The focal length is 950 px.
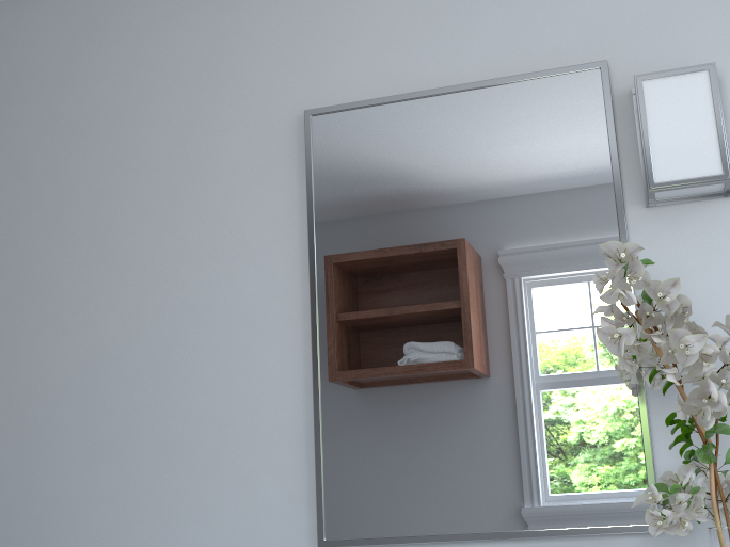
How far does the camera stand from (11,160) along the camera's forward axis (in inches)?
97.1

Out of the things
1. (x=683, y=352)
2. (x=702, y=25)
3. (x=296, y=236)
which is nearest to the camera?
(x=683, y=352)

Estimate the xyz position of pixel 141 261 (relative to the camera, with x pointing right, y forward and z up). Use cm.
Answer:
(-53, 228, 3)

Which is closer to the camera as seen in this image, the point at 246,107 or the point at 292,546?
the point at 292,546

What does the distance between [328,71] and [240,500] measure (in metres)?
1.00

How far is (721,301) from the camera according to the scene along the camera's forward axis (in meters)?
1.85

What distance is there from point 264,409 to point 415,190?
59 centimetres

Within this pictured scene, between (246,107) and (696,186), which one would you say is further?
(246,107)

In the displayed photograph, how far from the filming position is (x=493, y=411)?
192cm

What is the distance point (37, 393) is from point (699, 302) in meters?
1.52

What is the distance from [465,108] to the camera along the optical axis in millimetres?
2077

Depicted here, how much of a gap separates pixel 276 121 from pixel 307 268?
1.22 ft

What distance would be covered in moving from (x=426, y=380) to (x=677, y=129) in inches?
28.4

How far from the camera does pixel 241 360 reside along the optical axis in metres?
2.15

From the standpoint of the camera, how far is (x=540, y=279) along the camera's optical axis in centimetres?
194

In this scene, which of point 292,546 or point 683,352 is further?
point 292,546

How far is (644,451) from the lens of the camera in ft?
5.92

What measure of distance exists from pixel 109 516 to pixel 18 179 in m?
0.89

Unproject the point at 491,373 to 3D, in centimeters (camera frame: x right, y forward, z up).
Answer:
(26, 193, -21)

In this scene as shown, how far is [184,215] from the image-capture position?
89.4 inches

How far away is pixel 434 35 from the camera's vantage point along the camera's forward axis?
85.4 inches

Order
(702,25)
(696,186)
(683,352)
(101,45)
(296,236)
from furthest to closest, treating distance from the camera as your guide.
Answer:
1. (101,45)
2. (296,236)
3. (702,25)
4. (696,186)
5. (683,352)

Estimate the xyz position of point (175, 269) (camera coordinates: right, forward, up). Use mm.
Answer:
(-443, 2248, 10)
